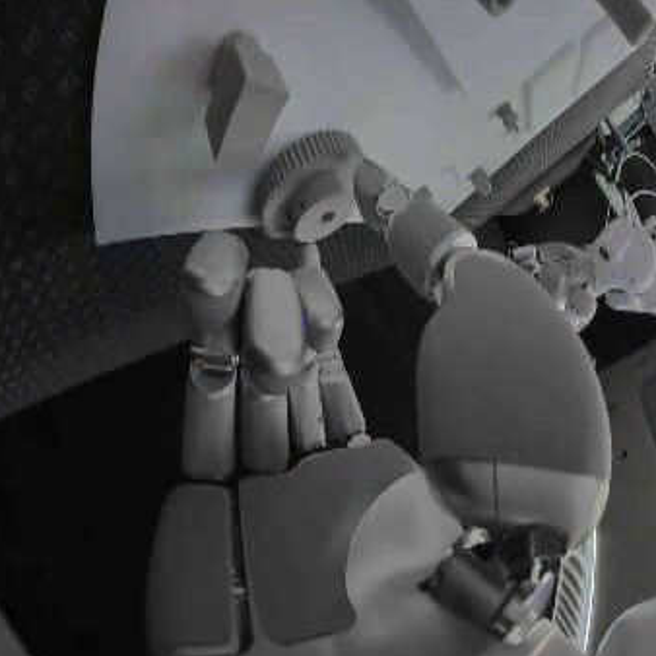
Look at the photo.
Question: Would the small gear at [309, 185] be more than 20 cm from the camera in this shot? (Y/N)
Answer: N

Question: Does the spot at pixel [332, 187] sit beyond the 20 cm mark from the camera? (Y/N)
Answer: N

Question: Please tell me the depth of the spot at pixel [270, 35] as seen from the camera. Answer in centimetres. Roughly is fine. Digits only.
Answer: 6

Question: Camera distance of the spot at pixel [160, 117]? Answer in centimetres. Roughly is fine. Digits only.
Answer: 6

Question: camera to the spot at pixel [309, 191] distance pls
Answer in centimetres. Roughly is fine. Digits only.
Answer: 11

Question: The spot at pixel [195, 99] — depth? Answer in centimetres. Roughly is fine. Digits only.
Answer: 6

